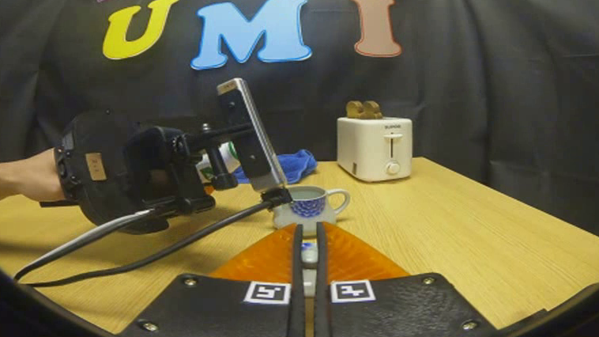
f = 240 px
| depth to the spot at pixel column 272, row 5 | 537 mm |
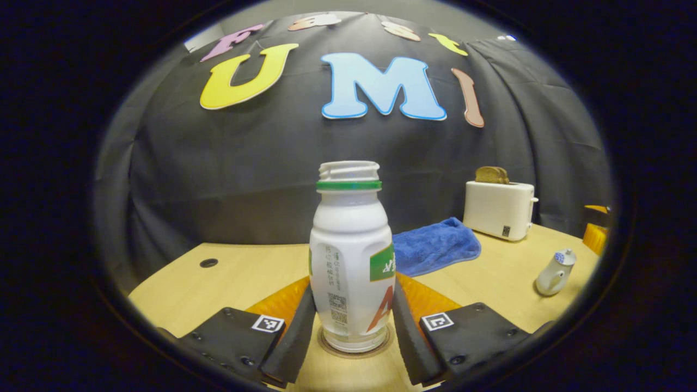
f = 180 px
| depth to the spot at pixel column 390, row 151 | 456 mm |
